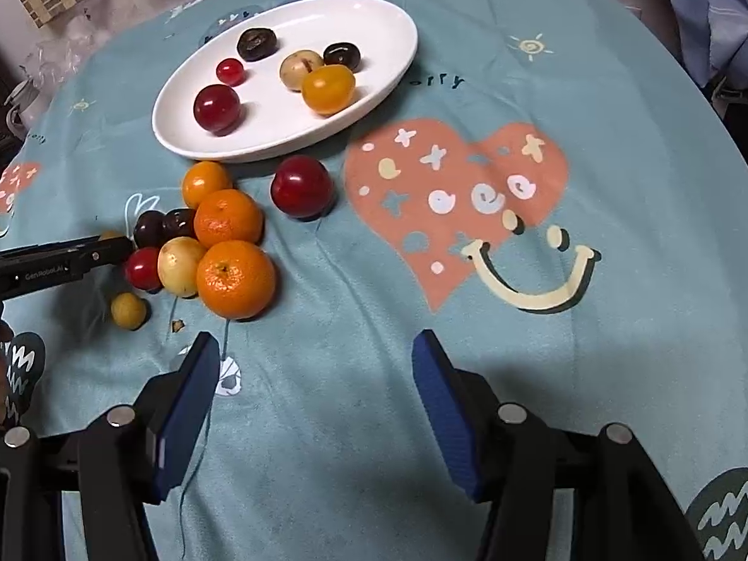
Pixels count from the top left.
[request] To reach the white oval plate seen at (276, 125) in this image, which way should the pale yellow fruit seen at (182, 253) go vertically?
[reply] up
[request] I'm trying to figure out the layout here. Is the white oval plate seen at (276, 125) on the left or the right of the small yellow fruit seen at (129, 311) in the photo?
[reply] right
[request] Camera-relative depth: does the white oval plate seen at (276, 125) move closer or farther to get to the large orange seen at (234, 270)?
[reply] closer
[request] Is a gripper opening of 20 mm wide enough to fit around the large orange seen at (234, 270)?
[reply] No
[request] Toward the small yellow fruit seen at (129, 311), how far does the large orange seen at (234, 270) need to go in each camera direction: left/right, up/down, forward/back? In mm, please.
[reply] left: 83; down: 32; forward: 33
